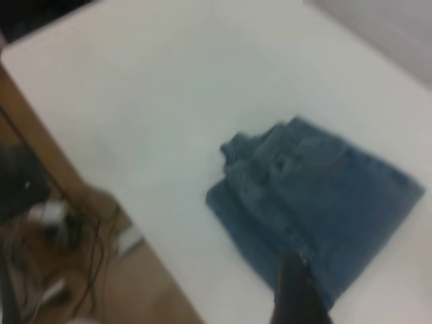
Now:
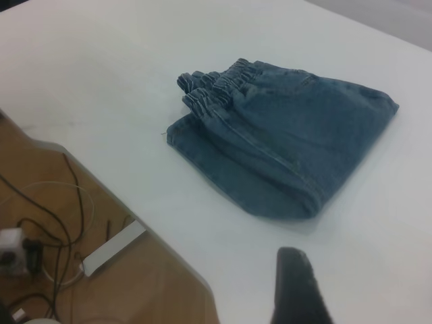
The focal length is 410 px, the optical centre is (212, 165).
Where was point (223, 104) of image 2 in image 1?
[259, 179]
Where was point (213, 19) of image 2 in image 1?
[260, 65]
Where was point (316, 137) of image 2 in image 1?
[341, 222]
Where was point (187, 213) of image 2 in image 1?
[217, 286]
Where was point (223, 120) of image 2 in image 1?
[258, 201]
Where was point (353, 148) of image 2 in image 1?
[373, 240]
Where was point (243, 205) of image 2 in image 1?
[266, 286]
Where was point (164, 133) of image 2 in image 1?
[203, 193]
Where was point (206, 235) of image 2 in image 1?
[231, 310]
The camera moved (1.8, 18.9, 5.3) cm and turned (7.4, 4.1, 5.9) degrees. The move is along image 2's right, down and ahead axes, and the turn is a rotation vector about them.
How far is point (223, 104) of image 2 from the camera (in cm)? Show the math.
Same point in image 1: (259, 179)
Lens distortion: small
With the camera's turn undone = (259, 179) rotated by (-7.4, -4.1, -5.9) degrees = (234, 229)
Parallax in y = 229 - 104 = 125 px
Pixels from centre = 229 - 165 = 64 px
Depth = (focal length * move down - pixels from centre * move ahead) / parallax = (410 * 18.9 - 64 * 5.3) / 125 = (7749 - 339.2) / 125 = 7409.8 / 125 = 59.3 cm
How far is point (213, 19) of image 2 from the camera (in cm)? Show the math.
Same point in image 1: (260, 65)
Lens distortion: small
With the camera's turn undone = (260, 65) rotated by (-7.4, -4.1, -5.9) degrees = (222, 117)
Parallax in y = 117 - 19 = 98 px
Pixels from centre = 117 - 165 = -48 px
Depth = (focal length * move down - pixels from centre * move ahead) / parallax = (410 * 18.9 - (-48) * 5.3) / 98 = (7749 - (-254.4)) / 98 = 8003.4 / 98 = 81.7 cm
